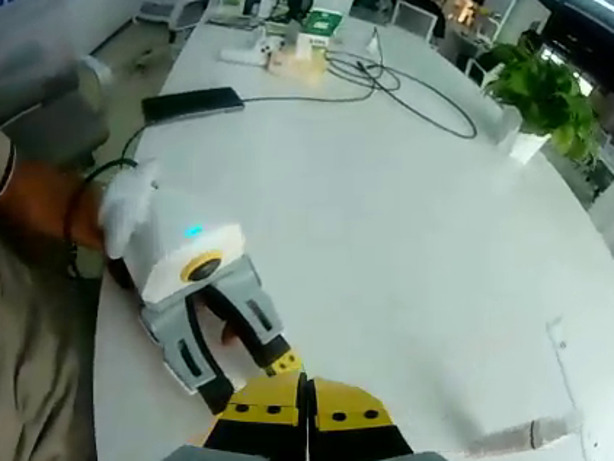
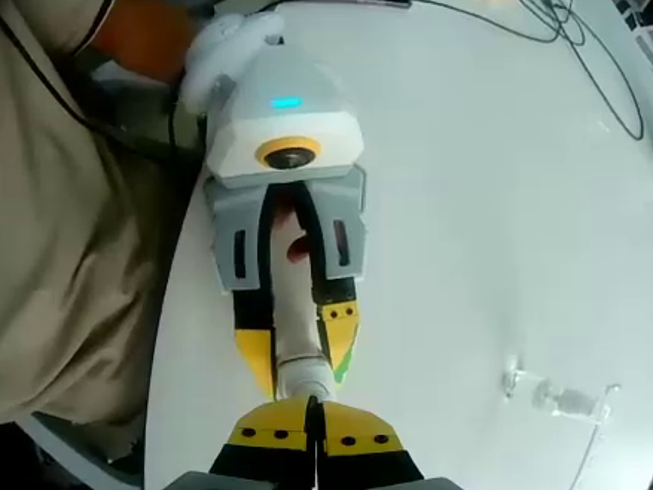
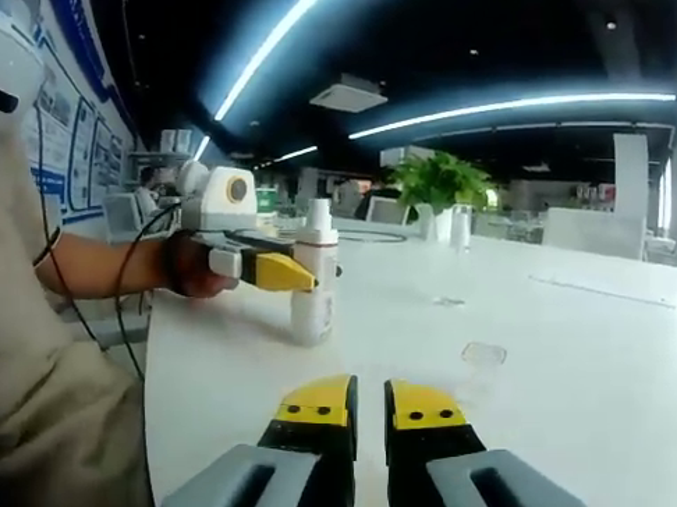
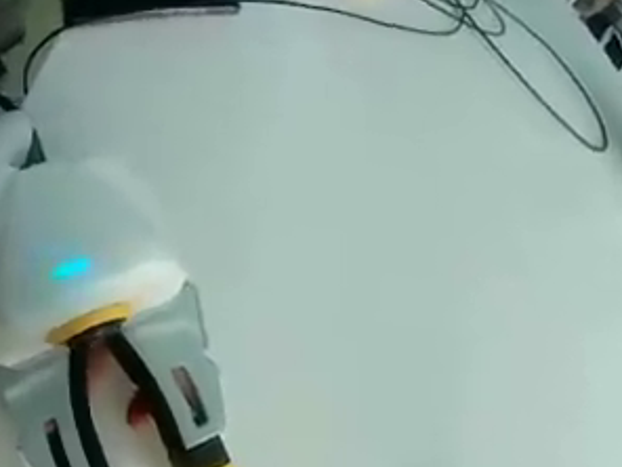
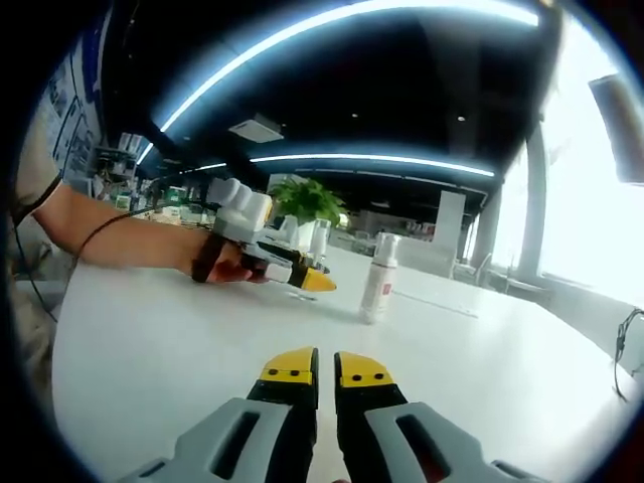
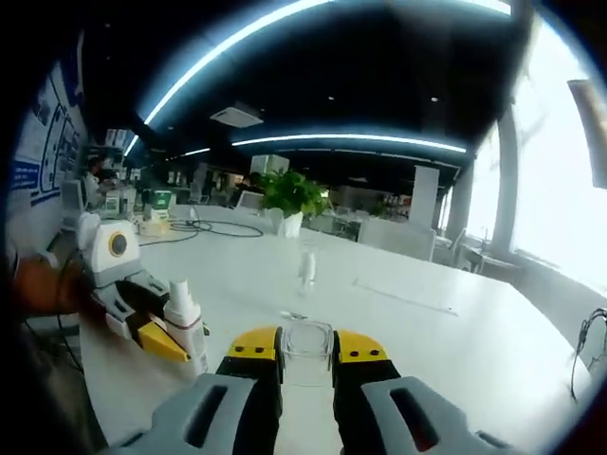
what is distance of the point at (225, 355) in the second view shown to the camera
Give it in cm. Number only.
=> 22.3
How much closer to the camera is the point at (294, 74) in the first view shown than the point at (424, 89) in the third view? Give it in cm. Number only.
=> 282.0
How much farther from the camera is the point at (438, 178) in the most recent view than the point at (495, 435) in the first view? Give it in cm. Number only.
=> 413.2
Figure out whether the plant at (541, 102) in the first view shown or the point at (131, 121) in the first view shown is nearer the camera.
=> plant at (541, 102) in the first view shown
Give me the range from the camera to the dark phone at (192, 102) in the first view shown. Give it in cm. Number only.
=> 42.9
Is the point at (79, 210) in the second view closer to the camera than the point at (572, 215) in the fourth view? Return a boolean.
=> True
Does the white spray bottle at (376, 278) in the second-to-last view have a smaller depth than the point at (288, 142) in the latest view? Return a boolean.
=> True
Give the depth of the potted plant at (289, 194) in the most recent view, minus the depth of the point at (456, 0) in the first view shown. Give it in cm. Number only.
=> -251.1
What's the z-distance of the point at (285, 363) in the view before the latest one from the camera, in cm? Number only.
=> 8.7
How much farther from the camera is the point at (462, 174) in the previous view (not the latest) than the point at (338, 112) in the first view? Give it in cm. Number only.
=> 311.7
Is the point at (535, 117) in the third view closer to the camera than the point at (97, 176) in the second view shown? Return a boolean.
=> False
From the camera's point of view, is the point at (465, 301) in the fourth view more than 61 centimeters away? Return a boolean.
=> False
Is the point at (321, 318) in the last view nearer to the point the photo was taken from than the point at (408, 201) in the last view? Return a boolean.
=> True
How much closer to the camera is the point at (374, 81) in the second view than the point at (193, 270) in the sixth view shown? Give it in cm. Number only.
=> 10.8
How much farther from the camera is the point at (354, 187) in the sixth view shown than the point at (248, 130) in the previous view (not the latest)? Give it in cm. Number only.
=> 147.7
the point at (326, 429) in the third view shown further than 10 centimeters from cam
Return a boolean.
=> False
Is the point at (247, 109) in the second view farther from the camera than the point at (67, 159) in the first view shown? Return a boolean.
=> False
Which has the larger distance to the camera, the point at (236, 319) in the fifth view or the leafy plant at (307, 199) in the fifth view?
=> leafy plant at (307, 199) in the fifth view
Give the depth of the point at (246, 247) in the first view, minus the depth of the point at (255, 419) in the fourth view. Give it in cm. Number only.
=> 8.4
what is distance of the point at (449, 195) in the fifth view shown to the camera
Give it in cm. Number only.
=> 470.2
